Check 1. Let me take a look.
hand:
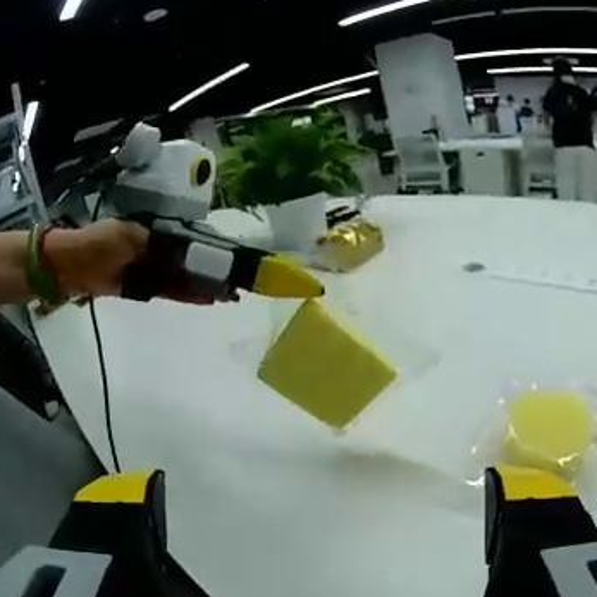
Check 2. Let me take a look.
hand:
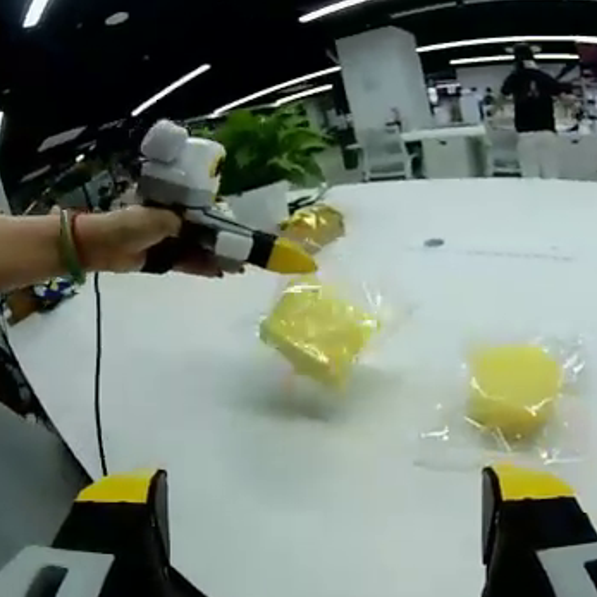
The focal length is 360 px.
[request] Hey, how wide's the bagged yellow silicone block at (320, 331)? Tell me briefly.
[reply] roughly 96 millimeters
